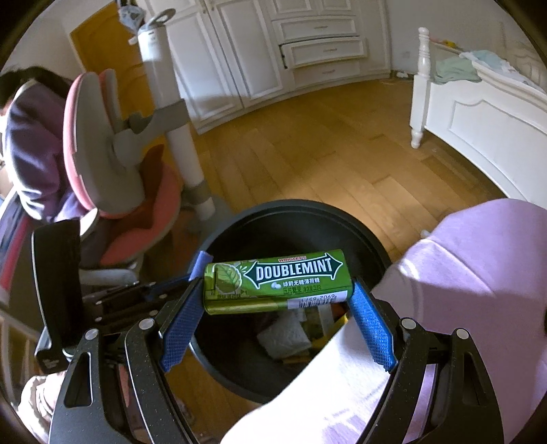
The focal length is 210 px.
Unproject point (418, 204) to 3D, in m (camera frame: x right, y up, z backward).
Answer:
(0.623, 0.103, -0.765)

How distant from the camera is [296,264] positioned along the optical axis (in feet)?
0.38

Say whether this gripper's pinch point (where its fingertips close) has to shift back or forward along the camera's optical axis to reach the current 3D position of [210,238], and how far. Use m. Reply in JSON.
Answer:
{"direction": "forward", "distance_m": 0.171}

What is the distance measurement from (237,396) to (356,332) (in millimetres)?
641

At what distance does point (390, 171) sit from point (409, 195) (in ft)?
0.56

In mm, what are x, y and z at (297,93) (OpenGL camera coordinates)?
(206, 1228, -1641)

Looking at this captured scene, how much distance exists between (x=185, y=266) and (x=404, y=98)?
209.1 centimetres

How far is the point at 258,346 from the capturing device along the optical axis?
1.370ft

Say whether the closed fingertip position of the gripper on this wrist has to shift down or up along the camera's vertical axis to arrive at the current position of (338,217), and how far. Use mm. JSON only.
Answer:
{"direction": "up", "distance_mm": 53}

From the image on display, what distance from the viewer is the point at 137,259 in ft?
1.71

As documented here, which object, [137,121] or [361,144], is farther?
[361,144]

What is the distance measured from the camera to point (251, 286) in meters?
0.11

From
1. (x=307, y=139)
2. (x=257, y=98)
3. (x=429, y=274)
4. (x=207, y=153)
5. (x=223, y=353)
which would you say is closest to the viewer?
(x=429, y=274)

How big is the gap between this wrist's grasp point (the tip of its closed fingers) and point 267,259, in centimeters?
2.2

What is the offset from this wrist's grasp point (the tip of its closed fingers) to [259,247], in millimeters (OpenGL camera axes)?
(-28, 3, -235)

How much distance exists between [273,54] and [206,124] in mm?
830

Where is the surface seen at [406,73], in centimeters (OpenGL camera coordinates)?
(155.2, 182.8, -161.7)

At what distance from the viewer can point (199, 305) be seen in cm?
10.4

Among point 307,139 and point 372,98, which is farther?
point 372,98

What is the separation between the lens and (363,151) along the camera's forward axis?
1029mm

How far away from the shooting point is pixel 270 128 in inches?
54.21

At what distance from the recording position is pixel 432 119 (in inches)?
29.75

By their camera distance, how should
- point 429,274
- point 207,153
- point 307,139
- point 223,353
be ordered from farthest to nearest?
point 207,153
point 307,139
point 223,353
point 429,274

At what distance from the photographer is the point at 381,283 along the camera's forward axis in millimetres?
128

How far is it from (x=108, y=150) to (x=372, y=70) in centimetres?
244.2

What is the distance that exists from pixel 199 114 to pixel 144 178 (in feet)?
4.11

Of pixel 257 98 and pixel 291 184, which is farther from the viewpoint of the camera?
pixel 257 98
